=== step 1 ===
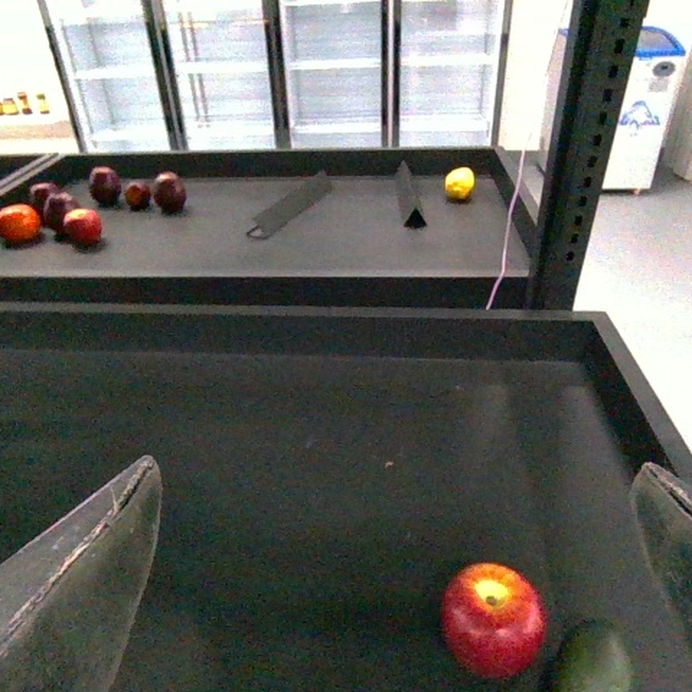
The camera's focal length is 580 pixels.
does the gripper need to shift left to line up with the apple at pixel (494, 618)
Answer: no
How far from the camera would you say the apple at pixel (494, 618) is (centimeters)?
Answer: 43.1 centimetres
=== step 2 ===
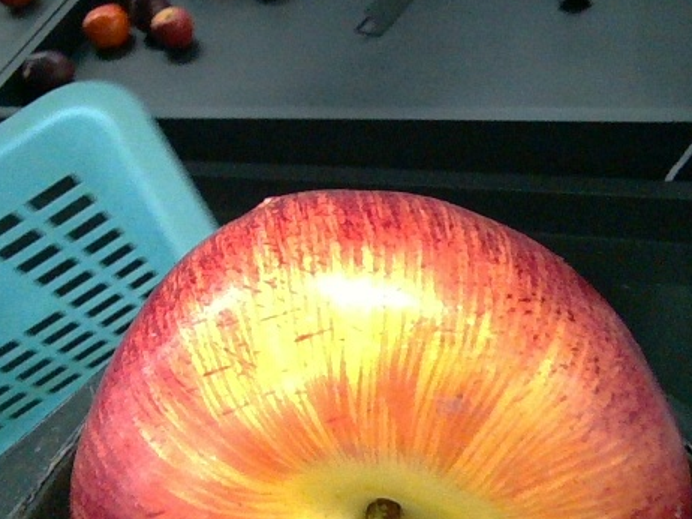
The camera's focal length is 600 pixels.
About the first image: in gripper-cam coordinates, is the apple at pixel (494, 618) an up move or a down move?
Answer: down
